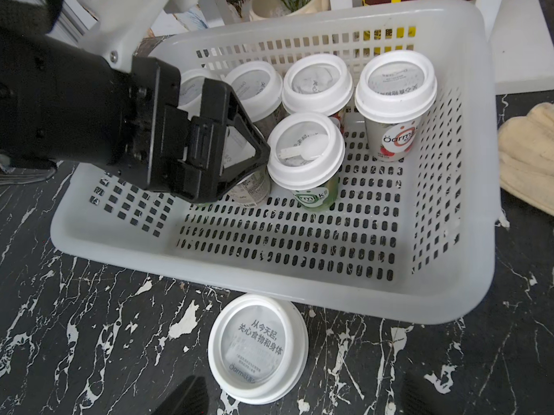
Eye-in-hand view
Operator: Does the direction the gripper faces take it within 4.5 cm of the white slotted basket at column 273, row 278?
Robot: Yes.
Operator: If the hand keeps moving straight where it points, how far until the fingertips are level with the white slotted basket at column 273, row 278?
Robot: 7.7 cm.
